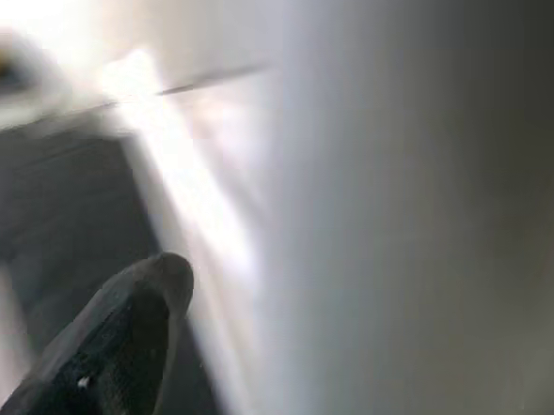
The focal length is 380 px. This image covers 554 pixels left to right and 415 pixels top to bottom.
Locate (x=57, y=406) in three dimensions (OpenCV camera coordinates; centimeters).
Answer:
(-3.3, 3.0, 5.7)

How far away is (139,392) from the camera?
0.224 feet

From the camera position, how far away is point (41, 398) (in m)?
0.056

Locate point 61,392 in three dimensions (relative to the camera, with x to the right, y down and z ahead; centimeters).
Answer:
(-3.2, 2.8, 5.7)

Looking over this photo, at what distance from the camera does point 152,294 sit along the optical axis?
7.9cm

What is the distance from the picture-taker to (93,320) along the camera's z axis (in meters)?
0.068

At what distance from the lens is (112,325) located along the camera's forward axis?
0.220ft

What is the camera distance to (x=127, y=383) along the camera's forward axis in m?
0.066

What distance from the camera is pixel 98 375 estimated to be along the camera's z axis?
2.40 inches

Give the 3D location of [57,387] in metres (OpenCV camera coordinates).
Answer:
(-0.033, 0.027, 0.057)

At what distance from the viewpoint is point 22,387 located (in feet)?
0.196

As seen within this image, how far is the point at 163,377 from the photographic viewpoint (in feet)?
0.248
